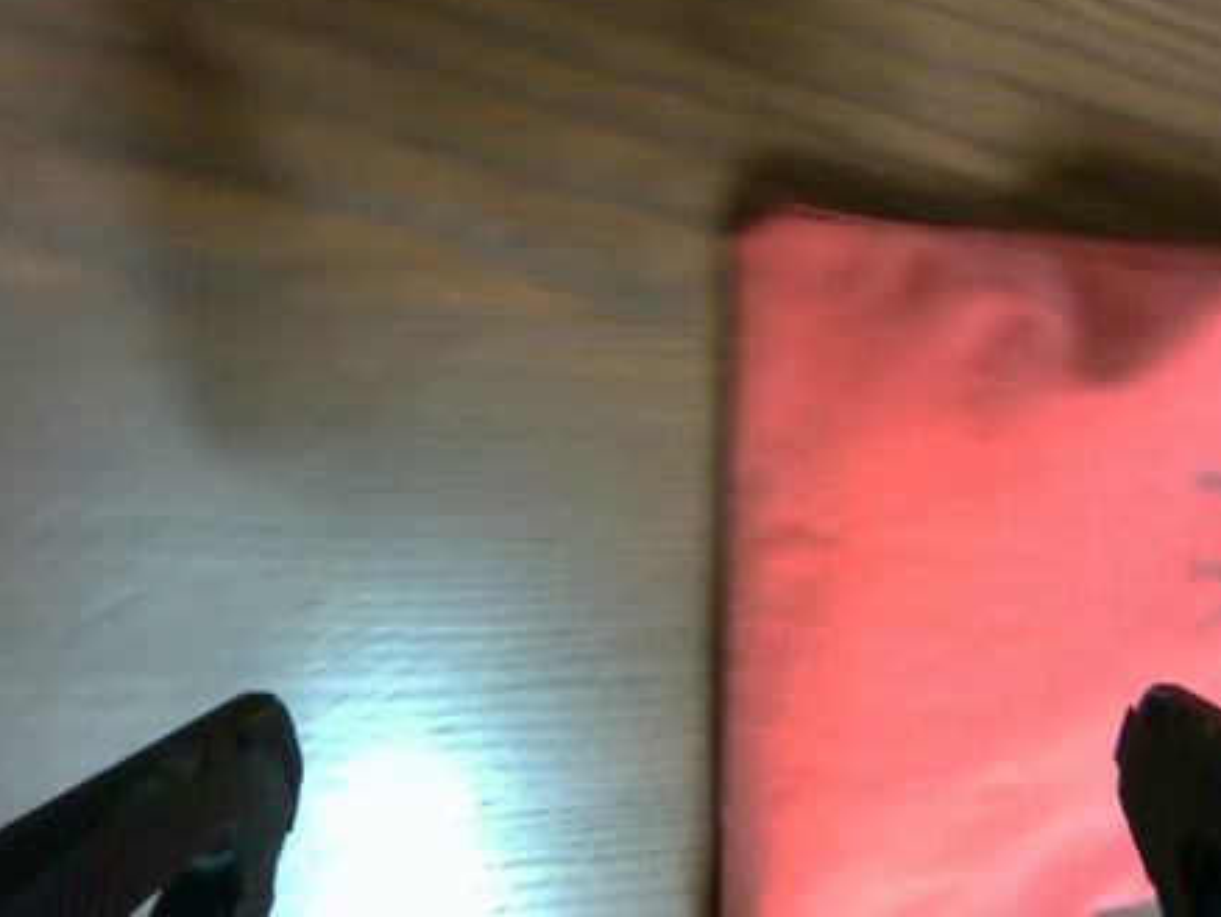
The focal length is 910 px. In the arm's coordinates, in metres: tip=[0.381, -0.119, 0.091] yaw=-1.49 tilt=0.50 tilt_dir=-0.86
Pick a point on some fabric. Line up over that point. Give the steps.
Fabric: pixel (1130, 469)
Going straight down, the gripper lands at: (508, 505)
Gap right in the image ≈ 0.161 m
Gap up in the image ≈ -0.003 m
Image right, in the arm's axes = (cos(yaw), sin(yaw)) = (cos(-1.49), sin(-1.49)) = (0.081, -0.997)
Image up, in the arm's axes = (-sin(yaw), cos(yaw)) = (0.997, 0.081)
Move = gap right · image right + gap up · image up = 0.161 · (0.081, -0.997) + (-0.003) · (0.997, 0.081) = (0.010, -0.161) m
New position = tip + move = (0.381, -0.119) + (0.010, -0.161) = (0.391, -0.280) m
Length of the move = √(0.010² + (-0.161)²) = 0.161 m
Lined up before moving (within 0.02 m)? 0.161 ≥ 0.02, so no
